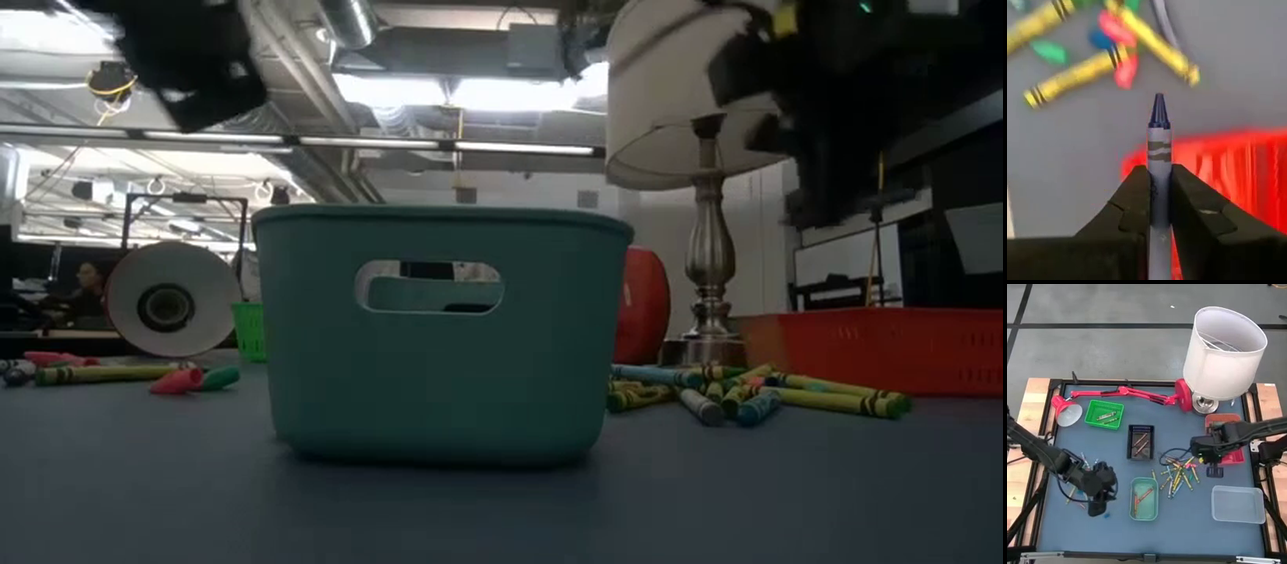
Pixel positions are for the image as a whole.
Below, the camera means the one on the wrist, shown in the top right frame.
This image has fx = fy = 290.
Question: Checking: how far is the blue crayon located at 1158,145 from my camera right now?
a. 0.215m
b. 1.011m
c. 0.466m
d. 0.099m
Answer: d. 0.099m

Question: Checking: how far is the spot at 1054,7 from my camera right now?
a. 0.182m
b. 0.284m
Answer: a. 0.182m

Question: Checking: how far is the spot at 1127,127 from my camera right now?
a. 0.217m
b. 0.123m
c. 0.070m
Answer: a. 0.217m

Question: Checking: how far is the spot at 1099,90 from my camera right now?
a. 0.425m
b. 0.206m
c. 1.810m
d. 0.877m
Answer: b. 0.206m

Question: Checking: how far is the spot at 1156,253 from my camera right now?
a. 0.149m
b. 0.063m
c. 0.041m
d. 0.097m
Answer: d. 0.097m

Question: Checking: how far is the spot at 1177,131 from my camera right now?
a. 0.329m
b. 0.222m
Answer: b. 0.222m

